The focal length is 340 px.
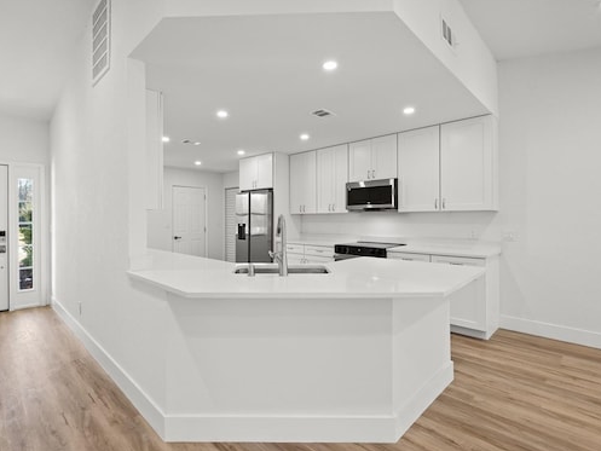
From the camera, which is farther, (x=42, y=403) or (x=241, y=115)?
(x=241, y=115)

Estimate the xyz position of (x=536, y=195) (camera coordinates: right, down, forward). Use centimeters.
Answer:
(237, -31, 363)

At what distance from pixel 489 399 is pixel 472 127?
266cm

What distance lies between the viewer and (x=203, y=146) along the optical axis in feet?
16.4

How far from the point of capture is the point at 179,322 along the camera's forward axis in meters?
1.82

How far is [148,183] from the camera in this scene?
2.44m

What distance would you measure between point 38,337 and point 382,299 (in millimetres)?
3531

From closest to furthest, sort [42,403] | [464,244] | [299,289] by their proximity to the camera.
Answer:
[299,289]
[42,403]
[464,244]

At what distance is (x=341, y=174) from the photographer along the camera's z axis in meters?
5.01

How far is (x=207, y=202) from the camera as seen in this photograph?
765 centimetres

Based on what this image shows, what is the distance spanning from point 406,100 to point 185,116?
2.21m

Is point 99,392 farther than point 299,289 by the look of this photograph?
Yes

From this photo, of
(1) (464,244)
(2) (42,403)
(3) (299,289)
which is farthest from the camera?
(1) (464,244)

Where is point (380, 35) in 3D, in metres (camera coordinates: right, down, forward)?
(0.45, -1.09, 1.99)

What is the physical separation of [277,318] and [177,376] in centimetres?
64

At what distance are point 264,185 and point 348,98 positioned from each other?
2.75m

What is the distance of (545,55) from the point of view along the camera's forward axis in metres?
3.54

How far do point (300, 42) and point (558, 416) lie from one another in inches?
108

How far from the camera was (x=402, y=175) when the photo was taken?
172 inches

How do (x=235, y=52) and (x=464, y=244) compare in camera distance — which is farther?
(x=464, y=244)

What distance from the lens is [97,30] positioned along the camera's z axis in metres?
2.52

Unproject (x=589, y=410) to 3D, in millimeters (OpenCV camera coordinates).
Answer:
(1787, 1149, 2281)

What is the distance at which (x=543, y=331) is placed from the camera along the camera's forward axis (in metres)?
3.63
